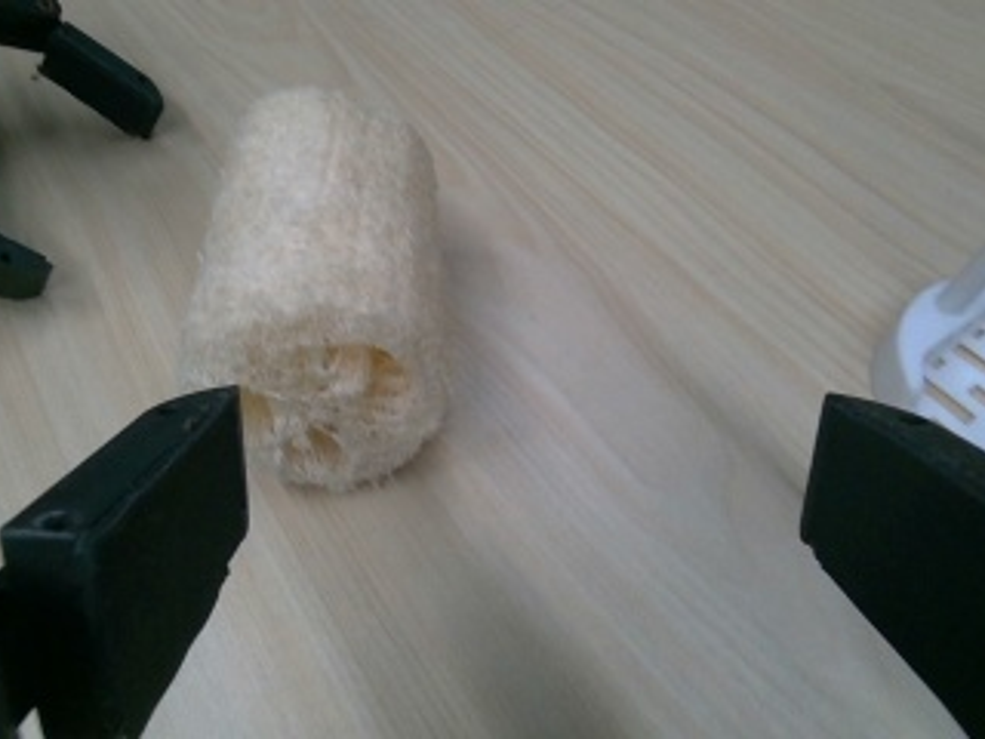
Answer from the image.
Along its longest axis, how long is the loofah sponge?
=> 9.8 centimeters
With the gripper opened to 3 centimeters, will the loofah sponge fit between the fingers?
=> nope
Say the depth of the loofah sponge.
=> 13.5 centimeters
